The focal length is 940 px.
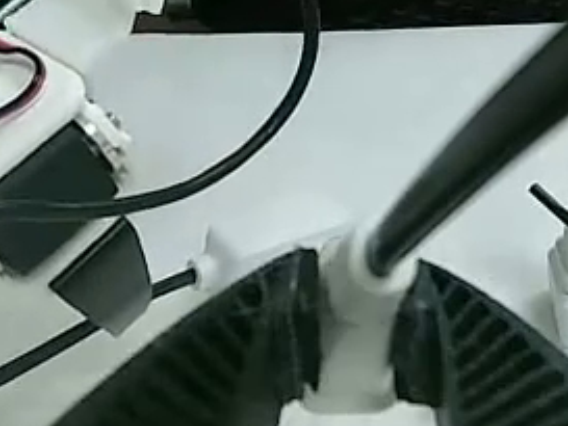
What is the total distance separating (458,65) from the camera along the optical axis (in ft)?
1.435

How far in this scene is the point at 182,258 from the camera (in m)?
0.366

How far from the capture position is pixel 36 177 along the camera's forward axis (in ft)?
0.704

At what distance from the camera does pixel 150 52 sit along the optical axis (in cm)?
50.8

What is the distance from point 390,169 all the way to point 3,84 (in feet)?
0.647

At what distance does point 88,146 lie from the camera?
0.727ft

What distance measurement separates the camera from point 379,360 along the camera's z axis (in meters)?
0.128

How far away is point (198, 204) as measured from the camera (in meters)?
0.392

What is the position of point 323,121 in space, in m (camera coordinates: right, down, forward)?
(0.018, -0.041, 0.421)

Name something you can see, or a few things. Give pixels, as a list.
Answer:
- white plug (342, 368)

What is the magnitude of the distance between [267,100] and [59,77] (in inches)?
9.08

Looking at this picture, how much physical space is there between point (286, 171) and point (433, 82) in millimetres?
87

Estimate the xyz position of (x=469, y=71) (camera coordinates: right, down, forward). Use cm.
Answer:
(8.6, -6.6, 43.1)

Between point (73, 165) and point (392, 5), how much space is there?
0.512 m

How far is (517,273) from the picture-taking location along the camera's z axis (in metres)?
0.321
